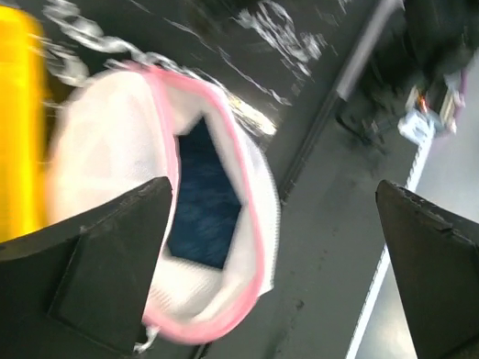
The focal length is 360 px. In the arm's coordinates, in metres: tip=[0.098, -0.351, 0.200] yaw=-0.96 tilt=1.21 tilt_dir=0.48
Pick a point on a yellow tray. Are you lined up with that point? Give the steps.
Yellow tray: pixel (14, 62)
Going straight down, the gripper lands at: (221, 218)
Error right in the image ≈ -0.158 m
Error up in the image ≈ 0.108 m
Image right, in the arm's axes = (cos(yaw), sin(yaw)) = (cos(-0.96), sin(-0.96)) = (0.574, -0.819)
Image up, in the arm's axes = (-sin(yaw), cos(yaw)) = (0.819, 0.574)
Move = error right × image right + error up × image up = -0.158 × (0.574, -0.819) + 0.108 × (0.819, 0.574) = (-0.002, 0.191) m
Goal = tip + move = (0.098, -0.351) + (-0.002, 0.191) = (0.096, -0.160) m
Length of the move = √((-0.002)² + 0.191²) = 0.191 m
Lined up (within 0.02 m)? 0.191 ≥ 0.02, so no
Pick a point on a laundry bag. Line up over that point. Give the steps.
Laundry bag: pixel (126, 127)
Going straight down, the gripper lands at: (221, 218)
Error right in the image ≈ -0.069 m
Error up in the image ≈ 0.048 m
Image right, in the arm's axes = (cos(yaw), sin(yaw)) = (cos(-0.96), sin(-0.96)) = (0.574, -0.819)
Image up, in the arm's axes = (-sin(yaw), cos(yaw)) = (0.819, 0.574)
Move = error right × image right + error up × image up = -0.069 × (0.574, -0.819) + 0.048 × (0.819, 0.574) = (0.000, 0.084) m
Goal = tip + move = (0.098, -0.351) + (0.000, 0.084) = (0.098, -0.267) m
Length of the move = √(0.000² + 0.084²) = 0.084 m
Lined up before moving (within 0.02 m)? 0.084 ≥ 0.02, so no
